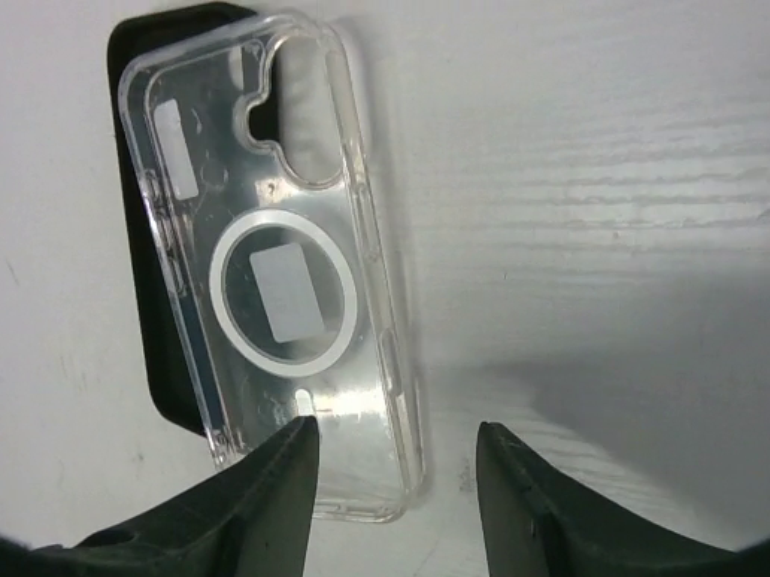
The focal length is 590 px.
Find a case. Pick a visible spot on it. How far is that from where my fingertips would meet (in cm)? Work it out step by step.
Where the fingertips would meet: pixel (397, 429), depth ~ 14.9 cm
Case: pixel (270, 254), depth ~ 19.8 cm
Forward = object depth - fingertip depth = 19.8 - 14.9 = 4.9 cm
Right of the fingertips ~ -4.4 cm
Down from the fingertips ~ -5.3 cm
Straight-line distance = sqrt(forward**2 + right**2 + down**2) = sqrt(4.9**2 + (-4.4)**2 + (-5.3)**2) = 8.5 cm
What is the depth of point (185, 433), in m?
0.259
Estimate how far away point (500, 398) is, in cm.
16.4
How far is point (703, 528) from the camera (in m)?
0.141
